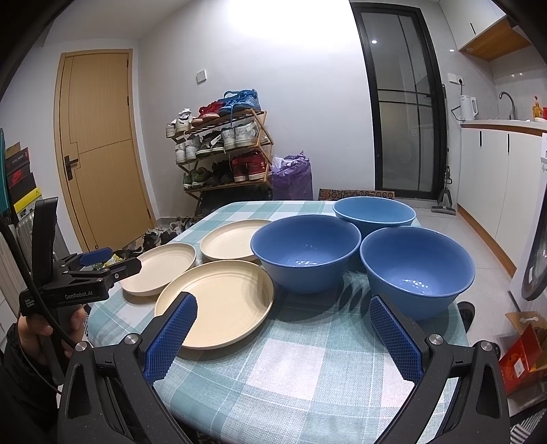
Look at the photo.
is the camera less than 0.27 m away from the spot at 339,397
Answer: yes
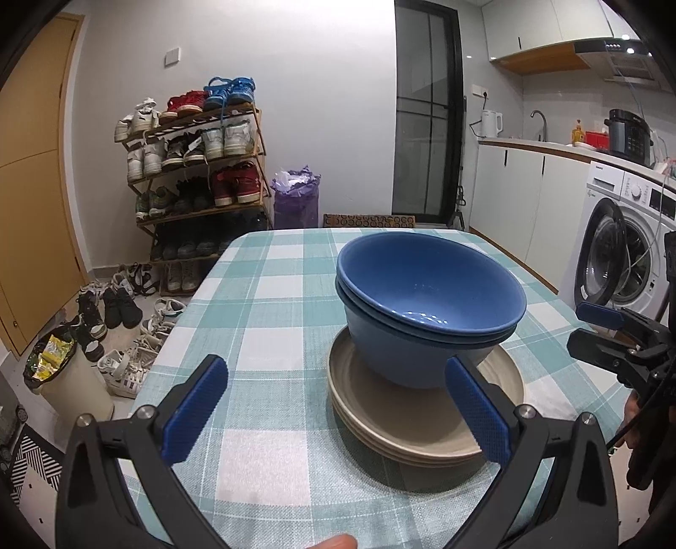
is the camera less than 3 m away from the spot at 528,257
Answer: yes
